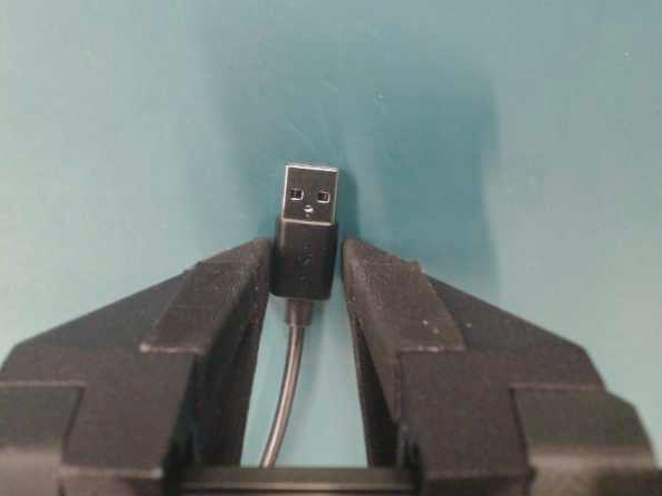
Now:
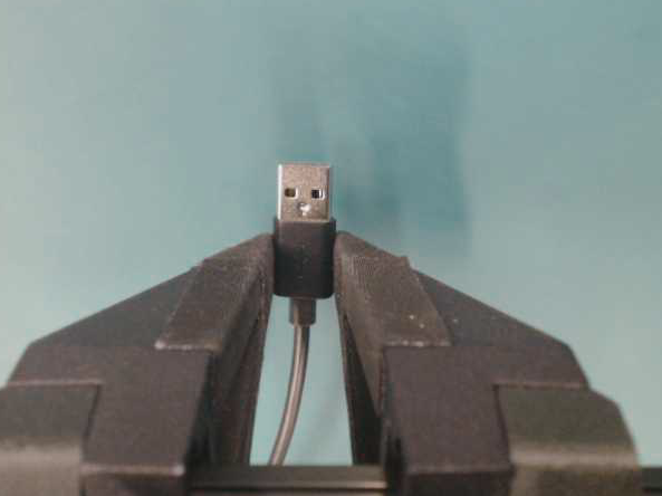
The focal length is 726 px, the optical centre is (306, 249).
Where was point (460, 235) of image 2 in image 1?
[462, 211]
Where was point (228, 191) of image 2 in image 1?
[198, 191]
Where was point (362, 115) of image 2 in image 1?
[334, 90]
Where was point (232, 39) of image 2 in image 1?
[181, 23]
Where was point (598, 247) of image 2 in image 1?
[624, 208]
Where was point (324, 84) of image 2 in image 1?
[287, 60]
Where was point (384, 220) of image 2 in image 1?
[374, 204]
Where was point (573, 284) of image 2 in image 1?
[598, 253]
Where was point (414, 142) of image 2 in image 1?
[397, 113]
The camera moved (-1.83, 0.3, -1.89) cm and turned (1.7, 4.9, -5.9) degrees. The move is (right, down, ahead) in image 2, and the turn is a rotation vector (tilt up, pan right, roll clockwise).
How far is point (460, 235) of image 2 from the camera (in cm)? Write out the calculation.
Match in image 1: (462, 211)
Lens distortion: small
Corrected for the turn = (462, 211) rotated by (-1.7, -4.9, 5.9) degrees = (400, 246)
Parallax in x = 400 - 460 = -60 px
Pixels from centre = 400 - 306 = 94 px
Depth = (focal length · move right - pixels from centre · move ahead) / parallax = (726 · (-1.83) - 94 · (-1.89)) / (-60) = (-1328.58 - (-177.66)) / (-60) = -1150.92 / (-60) = 19.2 cm
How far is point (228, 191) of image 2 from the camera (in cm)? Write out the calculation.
Match in image 1: (198, 191)
Lens distortion: small
Corrected for the turn = (198, 191) rotated by (-1.7, -4.9, 5.9) degrees = (140, 198)
Parallax in x = 140 - 228 = -88 px
Pixels from centre = 140 - 306 = -166 px
Depth = (focal length · move right - pixels from centre · move ahead) / parallax = (726 · (-1.83) - (-166) · (-1.89)) / (-88) = (-1328.58 - 313.74) / (-88) = -1642.32 / (-88) = 18.7 cm
